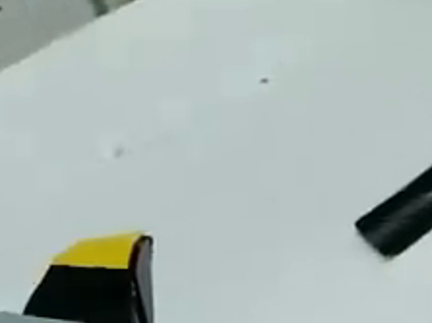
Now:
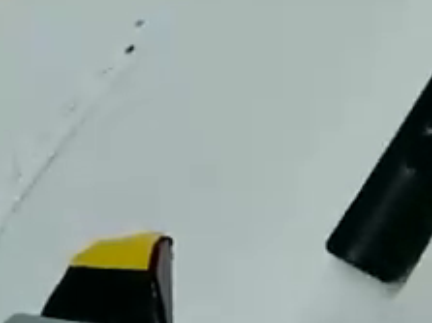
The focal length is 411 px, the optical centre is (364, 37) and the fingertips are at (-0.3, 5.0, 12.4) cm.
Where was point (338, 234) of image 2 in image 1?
[366, 218]
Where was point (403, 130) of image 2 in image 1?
[429, 172]
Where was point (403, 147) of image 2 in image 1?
[429, 181]
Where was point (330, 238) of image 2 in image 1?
[360, 219]
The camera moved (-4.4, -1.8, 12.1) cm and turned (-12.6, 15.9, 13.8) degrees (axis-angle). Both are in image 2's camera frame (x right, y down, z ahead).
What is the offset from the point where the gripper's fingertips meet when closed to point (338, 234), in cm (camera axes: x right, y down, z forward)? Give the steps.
Match in image 1: (366, 218)
Lens distortion: large, but it mostly cancels out here
Corrected for the turn = (366, 218) rotated by (12.6, -15.9, -13.8) degrees = (285, 129)
Disparity in y = 129 - 234 = -105 px
Pixels from centre = 129 - 37 = 92 px
Depth = (focal length * move down - pixels from centre * move ahead) / disparity = (411 * (-1.8) - 92 * 12.1) / (-105) = (-739.8 - 1113.2) / (-105) = -1853 / (-105) = 17.6 cm
Right of the camera ~ -1.2 cm
Down from the camera ~ 9.2 cm
From the fingertips = (right, down, depth) - fingertips = (-1.2, 9.2, 17.6) - (-0.3, 5.0, 12.4) = (-0.9, 4.2, 5.2) cm
If I closed now, would that point be between the fingertips? no
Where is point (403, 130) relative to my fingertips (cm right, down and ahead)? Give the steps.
Match in image 1: (429, 172)
Lens distortion: too large to triangulate
Estimated depth ~ 21.7 cm
Right of the camera = (x - centre x) * depth / focal length = (403 - 364) * 21.7 / 411 = 2.1 cm
Down from the camera = (y - centre y) * depth / focal length = (130 - 37) * 21.7 / 411 = 4.9 cm
From the fingertips = (right, down, depth) - fingertips = (2.1, 4.9, 21.7) - (-0.3, 5.0, 12.4) = (2.4, -0.1, 9.3) cm
If I closed now, would that point be between the fingertips? no
